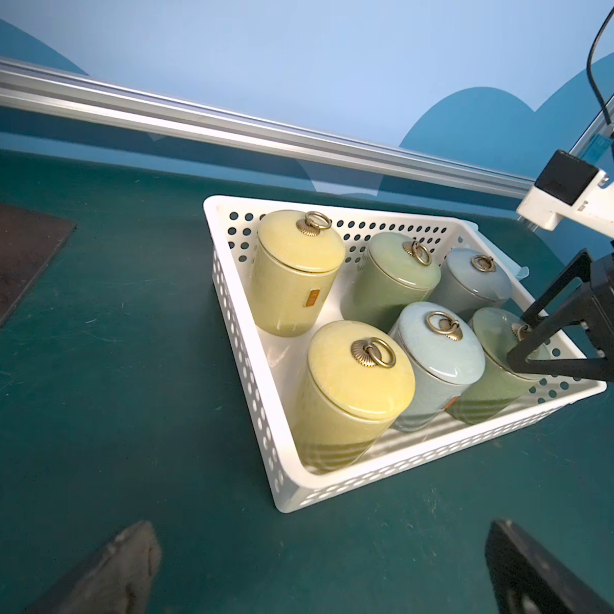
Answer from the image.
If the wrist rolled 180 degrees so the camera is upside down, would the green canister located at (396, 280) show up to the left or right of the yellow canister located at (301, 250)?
left
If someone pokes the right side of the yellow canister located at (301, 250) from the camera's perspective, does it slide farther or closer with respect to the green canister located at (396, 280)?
farther
